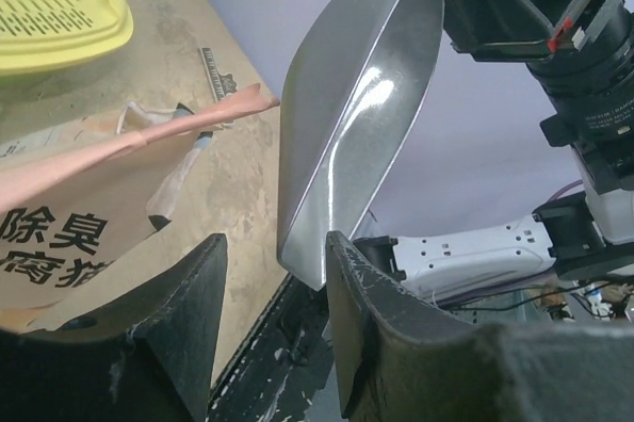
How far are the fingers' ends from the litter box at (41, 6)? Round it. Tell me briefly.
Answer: From the end effector fingertips to the litter box at (41, 6) it is 37 cm.
